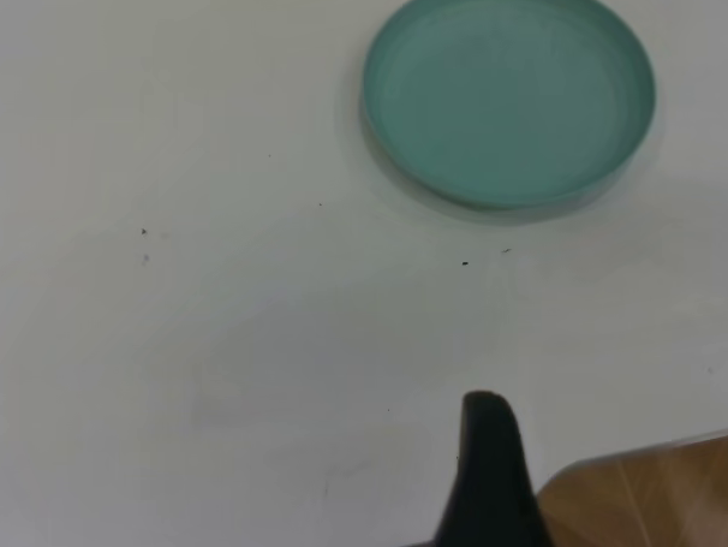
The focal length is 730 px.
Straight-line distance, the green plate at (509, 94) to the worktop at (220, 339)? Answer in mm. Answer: 264
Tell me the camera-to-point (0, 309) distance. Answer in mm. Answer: 471
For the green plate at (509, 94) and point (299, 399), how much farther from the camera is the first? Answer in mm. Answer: 86
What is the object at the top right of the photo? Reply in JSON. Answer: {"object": "plate"}
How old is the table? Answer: Can't tell from the photo.
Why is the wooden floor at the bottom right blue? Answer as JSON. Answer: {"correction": "The surface at the bottom right is brown, not blue."}
